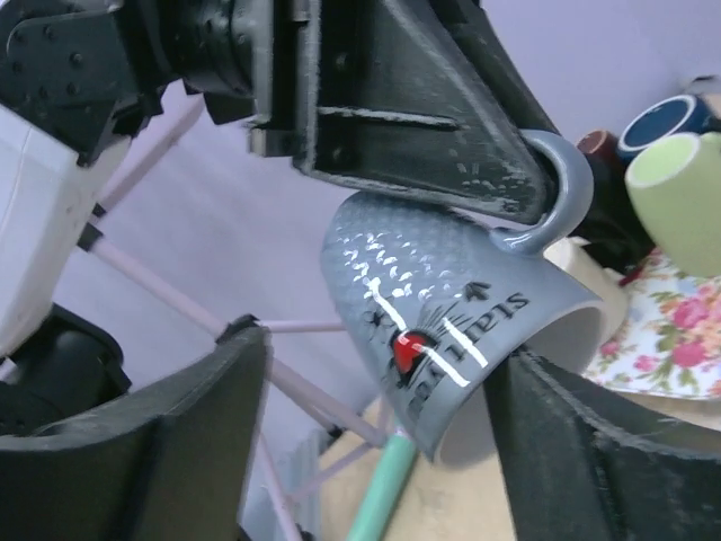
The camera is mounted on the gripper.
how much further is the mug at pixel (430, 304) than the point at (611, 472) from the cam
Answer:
Approximately 6.3 centimeters.
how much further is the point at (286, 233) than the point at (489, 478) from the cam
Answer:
Approximately 22.3 centimeters.
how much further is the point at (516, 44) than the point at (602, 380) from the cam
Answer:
Approximately 20.0 centimeters.
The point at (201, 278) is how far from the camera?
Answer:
It's 68.4 centimeters away.
